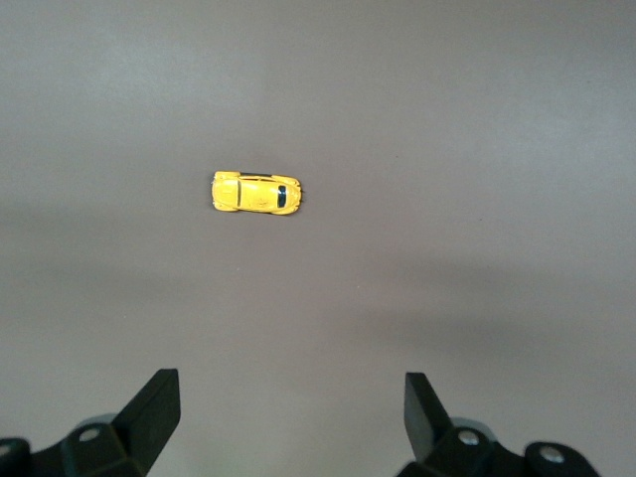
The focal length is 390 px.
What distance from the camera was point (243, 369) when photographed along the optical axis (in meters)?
0.53

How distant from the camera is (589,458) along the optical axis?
544 mm

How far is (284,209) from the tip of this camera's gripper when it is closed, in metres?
0.31

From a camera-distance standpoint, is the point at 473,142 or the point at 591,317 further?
the point at 591,317

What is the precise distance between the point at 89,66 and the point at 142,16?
8.5 centimetres

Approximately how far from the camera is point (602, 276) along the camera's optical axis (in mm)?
490

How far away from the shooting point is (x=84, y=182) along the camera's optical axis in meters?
0.47

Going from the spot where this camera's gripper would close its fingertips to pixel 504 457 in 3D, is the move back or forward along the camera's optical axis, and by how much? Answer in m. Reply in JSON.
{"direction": "back", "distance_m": 0.061}

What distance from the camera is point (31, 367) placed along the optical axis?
531 millimetres

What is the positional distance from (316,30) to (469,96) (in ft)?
0.63

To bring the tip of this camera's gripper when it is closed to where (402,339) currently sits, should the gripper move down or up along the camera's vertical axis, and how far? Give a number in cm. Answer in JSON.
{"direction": "down", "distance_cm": 7.3}

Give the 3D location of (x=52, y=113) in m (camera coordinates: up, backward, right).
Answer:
(0.152, -0.458, -0.323)

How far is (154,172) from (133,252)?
4.28 inches

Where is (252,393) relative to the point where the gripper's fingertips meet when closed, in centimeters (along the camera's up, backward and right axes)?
(-15.4, -37.2, -8.4)

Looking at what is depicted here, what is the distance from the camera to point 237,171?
47.1cm

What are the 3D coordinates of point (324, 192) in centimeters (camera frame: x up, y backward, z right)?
(5.9, -47.4, 0.5)

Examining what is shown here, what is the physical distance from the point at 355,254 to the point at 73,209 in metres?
0.36

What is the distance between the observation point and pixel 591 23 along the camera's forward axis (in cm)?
42.8

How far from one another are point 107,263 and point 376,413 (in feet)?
1.37

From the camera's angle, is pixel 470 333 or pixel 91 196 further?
pixel 470 333

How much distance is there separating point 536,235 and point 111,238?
539 mm

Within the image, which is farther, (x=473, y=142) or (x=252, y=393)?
(x=252, y=393)

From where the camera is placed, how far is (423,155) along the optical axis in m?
0.46

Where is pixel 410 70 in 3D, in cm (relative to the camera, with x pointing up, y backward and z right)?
(19.6, -44.1, 10.4)

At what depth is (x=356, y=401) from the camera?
0.54 metres
